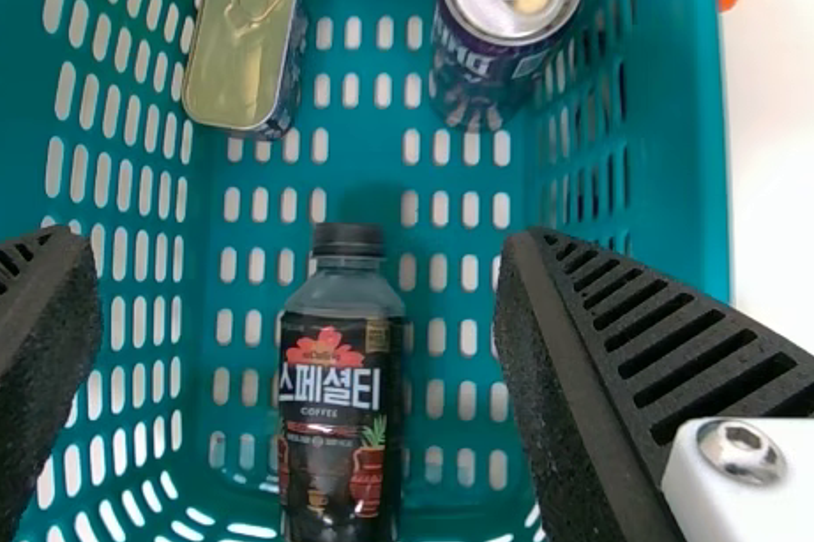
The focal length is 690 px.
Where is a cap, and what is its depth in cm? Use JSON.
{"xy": [334, 239], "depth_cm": 35.9}
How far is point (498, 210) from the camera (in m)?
0.406
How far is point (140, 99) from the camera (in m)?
0.355
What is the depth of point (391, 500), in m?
0.341
